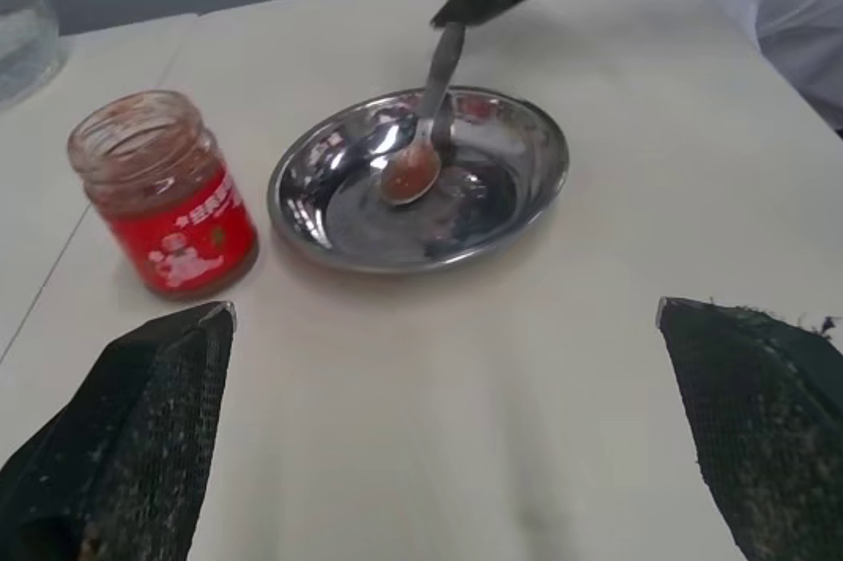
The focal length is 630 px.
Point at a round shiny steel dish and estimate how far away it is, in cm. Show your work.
Pixel: (506, 191)
Endpoints: (269, 192), (566, 170)
Size in the image = √((566 - 269)² + (192 - 170)²) = 298 px
True size ≈ 13.8 cm
Depth = focal length × true size / size in the image = 630 × 13.8 / 298 = 29.2 cm
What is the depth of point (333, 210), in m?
0.304
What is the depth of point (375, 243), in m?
0.287
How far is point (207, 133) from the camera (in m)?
0.265
